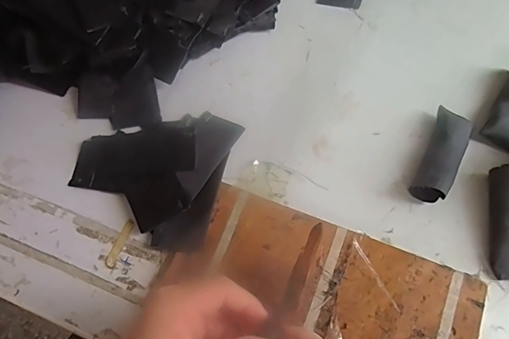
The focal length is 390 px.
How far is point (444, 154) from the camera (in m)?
0.383
